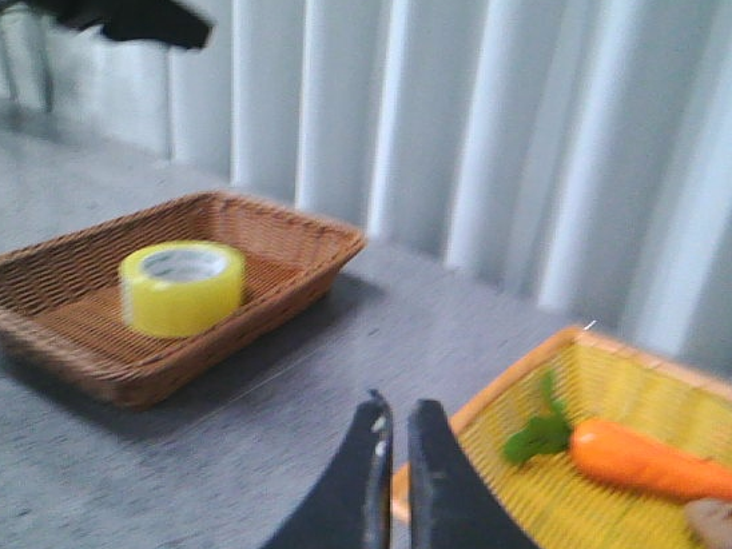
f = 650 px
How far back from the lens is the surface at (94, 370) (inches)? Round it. 19 inches
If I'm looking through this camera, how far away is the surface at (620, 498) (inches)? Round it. 19 inches
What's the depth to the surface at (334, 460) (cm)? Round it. 9 centimetres
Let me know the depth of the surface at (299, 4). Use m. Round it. 0.89 metres
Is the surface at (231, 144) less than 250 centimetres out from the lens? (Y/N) Y
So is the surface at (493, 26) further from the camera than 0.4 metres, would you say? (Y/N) Y
